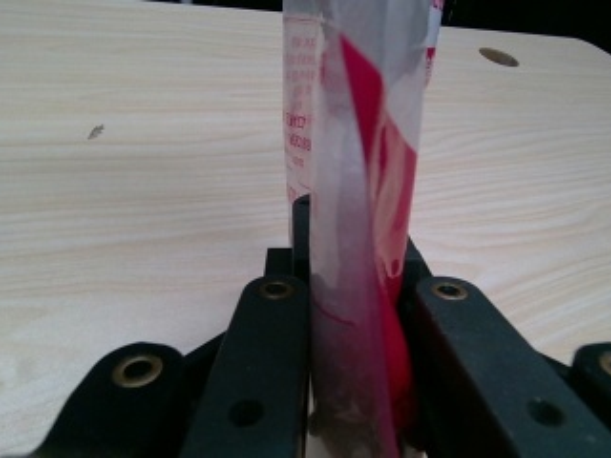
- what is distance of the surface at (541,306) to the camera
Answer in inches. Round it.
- That's 9 in.
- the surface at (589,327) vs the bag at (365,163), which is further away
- Looks like the surface at (589,327).
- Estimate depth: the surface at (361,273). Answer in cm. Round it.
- It's 7 cm away.
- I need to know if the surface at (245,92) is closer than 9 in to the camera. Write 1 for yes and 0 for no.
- 0
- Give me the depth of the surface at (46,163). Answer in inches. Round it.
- Depth: 9 in.
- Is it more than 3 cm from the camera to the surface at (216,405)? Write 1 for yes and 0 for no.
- 1
